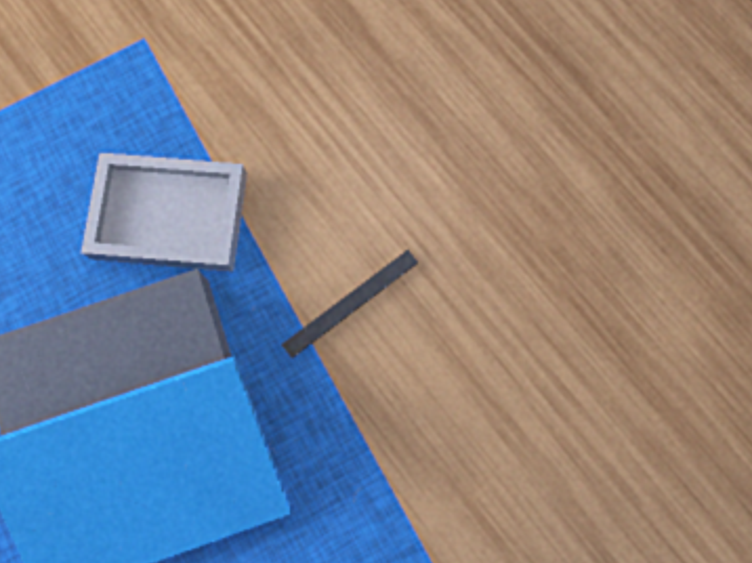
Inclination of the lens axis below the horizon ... 75 deg
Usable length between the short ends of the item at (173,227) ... 0.076 m
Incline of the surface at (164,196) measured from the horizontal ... 0 deg
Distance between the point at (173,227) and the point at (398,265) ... 0.140 m
